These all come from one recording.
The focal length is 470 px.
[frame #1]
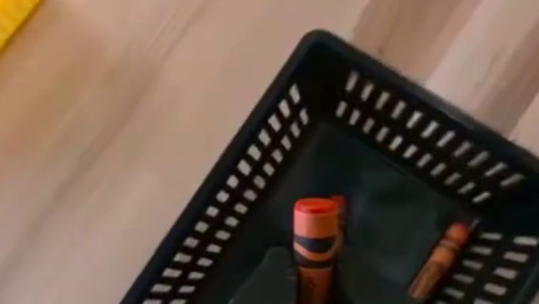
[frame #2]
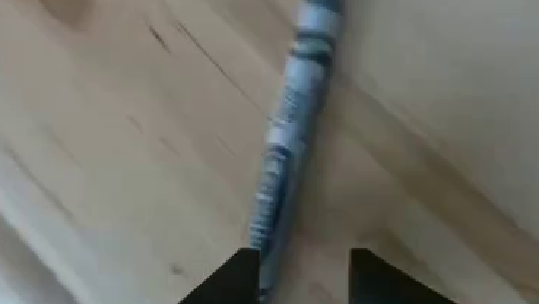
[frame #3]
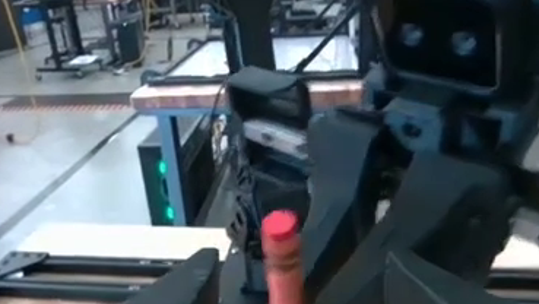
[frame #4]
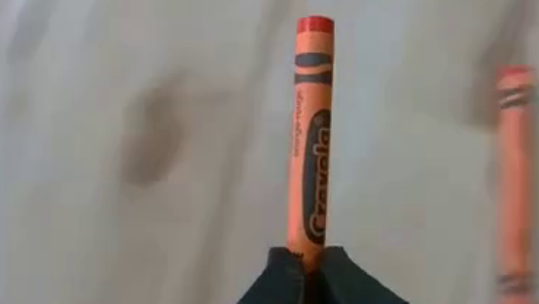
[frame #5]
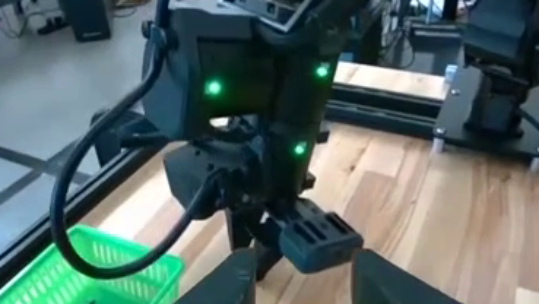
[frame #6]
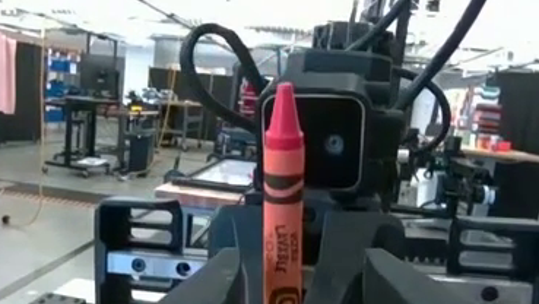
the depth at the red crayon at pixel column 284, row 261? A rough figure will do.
The photo places the red crayon at pixel column 284, row 261 at a depth of 10 cm.
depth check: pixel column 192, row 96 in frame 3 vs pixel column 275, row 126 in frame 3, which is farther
For pixel column 192, row 96 in frame 3 versus pixel column 275, row 126 in frame 3, the deeper object is pixel column 192, row 96 in frame 3.
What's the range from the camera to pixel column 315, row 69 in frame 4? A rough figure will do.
Pixel column 315, row 69 in frame 4 sits 10 cm from the camera.
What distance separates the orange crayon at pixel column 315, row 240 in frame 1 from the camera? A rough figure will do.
The distance between the camera and the orange crayon at pixel column 315, row 240 in frame 1 comes out to 9 cm.
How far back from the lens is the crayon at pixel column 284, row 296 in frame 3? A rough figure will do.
Looking through the camera, the crayon at pixel column 284, row 296 in frame 3 is about 12 cm away.
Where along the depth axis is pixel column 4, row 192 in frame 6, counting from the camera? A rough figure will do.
Pixel column 4, row 192 in frame 6 lies at roughly 466 cm from the camera.
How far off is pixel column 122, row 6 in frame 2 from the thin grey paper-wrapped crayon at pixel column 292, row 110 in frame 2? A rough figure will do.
The straight-line distance between the thin grey paper-wrapped crayon at pixel column 292, row 110 in frame 2 and pixel column 122, row 6 in frame 2 is 6 cm.
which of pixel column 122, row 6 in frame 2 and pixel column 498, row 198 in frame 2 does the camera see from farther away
Comparing how far pixel column 122, row 6 in frame 2 and pixel column 498, row 198 in frame 2 are from the camera, the farther is pixel column 122, row 6 in frame 2.
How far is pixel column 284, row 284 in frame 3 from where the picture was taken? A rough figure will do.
Pixel column 284, row 284 in frame 3 is at a depth of 12 cm.
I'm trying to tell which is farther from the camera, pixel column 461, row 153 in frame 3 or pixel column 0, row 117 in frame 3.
Comparing pixel column 0, row 117 in frame 3 and pixel column 461, row 153 in frame 3, the more distant object is pixel column 0, row 117 in frame 3.
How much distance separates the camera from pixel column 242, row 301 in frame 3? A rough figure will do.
The distance from the camera to pixel column 242, row 301 in frame 3 is 54 cm.
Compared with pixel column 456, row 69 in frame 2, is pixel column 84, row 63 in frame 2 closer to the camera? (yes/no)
no
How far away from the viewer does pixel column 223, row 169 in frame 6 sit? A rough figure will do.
Measured from the camera, pixel column 223, row 169 in frame 6 is 215 cm away.
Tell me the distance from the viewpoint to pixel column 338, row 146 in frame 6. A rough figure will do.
From where the picture was taken, pixel column 338, row 146 in frame 6 is about 20 cm away.
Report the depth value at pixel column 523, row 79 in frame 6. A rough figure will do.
Seen from the camera, pixel column 523, row 79 in frame 6 lies at a depth of 426 cm.
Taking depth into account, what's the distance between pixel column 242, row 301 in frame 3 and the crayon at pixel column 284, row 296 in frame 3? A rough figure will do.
The 3D distance between pixel column 242, row 301 in frame 3 and the crayon at pixel column 284, row 296 in frame 3 comes to 44 cm.
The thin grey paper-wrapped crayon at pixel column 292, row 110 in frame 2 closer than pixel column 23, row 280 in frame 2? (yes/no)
yes
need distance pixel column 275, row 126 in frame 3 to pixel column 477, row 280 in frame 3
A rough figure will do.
The 3D distance between pixel column 275, row 126 in frame 3 and pixel column 477, row 280 in frame 3 comes to 11 cm.
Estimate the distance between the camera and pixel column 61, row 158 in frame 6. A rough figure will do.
Pixel column 61, row 158 in frame 6 appears at a camera distance of 576 cm.
